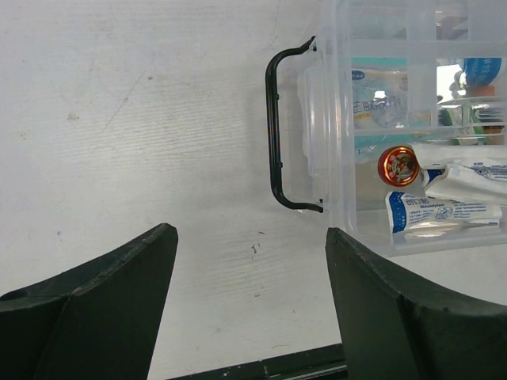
* **the red-capped tin at (x=397, y=164) offset left or right:** 0.089 m right.
* **tool tip to the red-capped tin at (x=397, y=164) along axis:** 0.068 m.
